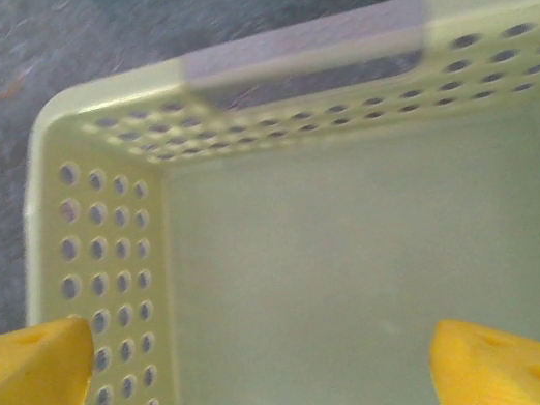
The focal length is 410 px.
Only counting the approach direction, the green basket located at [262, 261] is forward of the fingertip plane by 9.9 cm.
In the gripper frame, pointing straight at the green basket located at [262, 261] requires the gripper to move down.
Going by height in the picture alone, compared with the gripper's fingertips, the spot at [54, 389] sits lower.
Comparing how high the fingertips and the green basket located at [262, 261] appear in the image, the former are lower.
